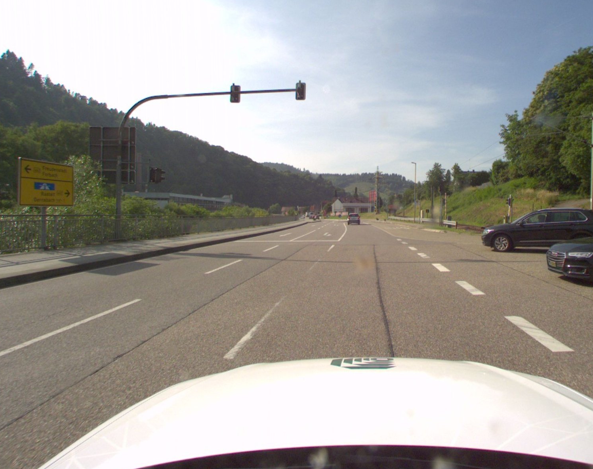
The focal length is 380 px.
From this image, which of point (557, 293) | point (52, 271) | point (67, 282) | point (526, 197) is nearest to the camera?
point (557, 293)

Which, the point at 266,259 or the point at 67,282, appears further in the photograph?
the point at 266,259

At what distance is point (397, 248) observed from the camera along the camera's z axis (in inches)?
646

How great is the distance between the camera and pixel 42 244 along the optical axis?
17381 millimetres

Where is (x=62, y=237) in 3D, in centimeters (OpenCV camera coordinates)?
(-927, 7, 1745)

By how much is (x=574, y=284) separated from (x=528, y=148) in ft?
137

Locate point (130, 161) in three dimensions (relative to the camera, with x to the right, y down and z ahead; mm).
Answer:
(-7272, -3318, 18627)

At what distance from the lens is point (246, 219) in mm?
37973

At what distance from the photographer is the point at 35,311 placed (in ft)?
23.0

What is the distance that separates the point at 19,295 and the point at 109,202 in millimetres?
13438

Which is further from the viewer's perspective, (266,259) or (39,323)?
(266,259)

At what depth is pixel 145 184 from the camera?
1827 centimetres

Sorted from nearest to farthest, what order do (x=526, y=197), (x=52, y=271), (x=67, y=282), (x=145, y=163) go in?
1. (x=67, y=282)
2. (x=52, y=271)
3. (x=145, y=163)
4. (x=526, y=197)

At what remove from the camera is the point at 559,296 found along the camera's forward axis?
6.32 m

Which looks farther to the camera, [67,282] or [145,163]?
[145,163]

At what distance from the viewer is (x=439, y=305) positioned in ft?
19.9

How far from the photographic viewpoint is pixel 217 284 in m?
8.89

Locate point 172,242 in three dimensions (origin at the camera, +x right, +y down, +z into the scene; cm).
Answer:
(-560, 31, 1937)

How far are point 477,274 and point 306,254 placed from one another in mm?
7098

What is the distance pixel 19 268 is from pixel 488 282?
37.1 ft

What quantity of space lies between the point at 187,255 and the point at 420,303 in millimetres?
10940

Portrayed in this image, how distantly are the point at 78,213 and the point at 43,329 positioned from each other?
13.1m

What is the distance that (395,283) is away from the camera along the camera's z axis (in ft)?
27.2
